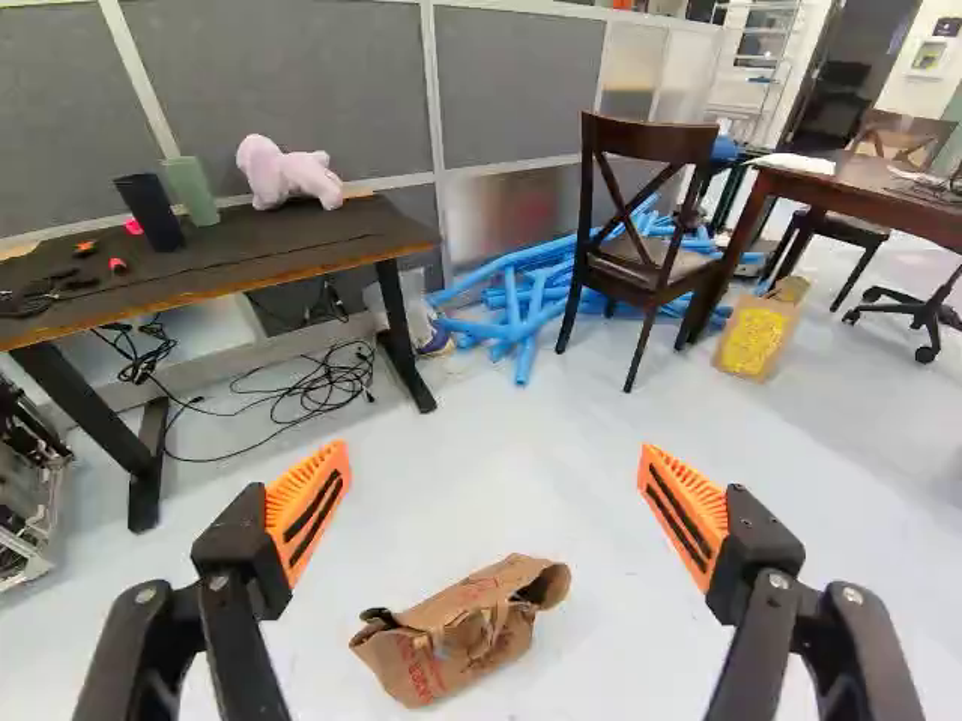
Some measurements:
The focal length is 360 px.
The pale lilac plush toy appears at a camera distance of 105.3 centimeters.
Side to side, the width of the black cup is about 8.6 centimeters.
Measured from the camera, the black cup is 79.2 centimeters away.
The black cup @ (142, 191) and the pale lilac plush toy @ (278, 173) are 35.6 centimeters apart.
